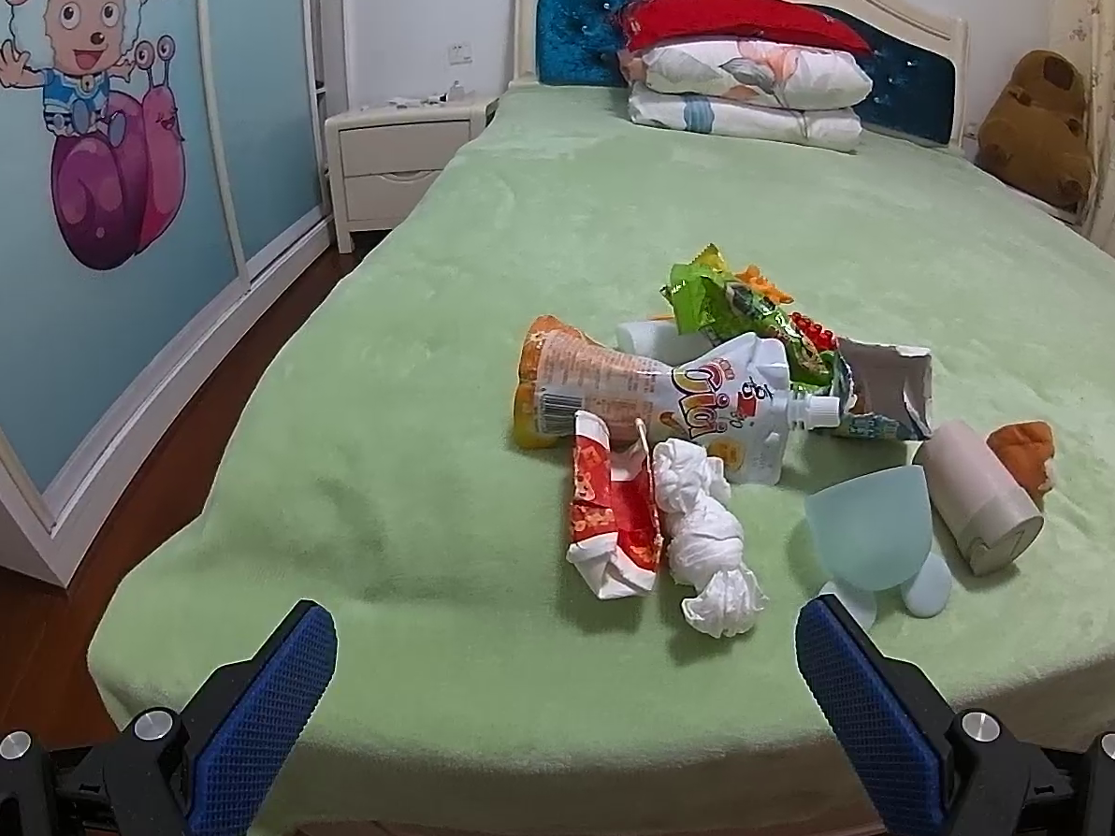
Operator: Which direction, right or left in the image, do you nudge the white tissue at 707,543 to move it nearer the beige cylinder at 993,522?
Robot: right
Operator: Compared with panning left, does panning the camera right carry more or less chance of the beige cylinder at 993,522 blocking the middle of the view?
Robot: more
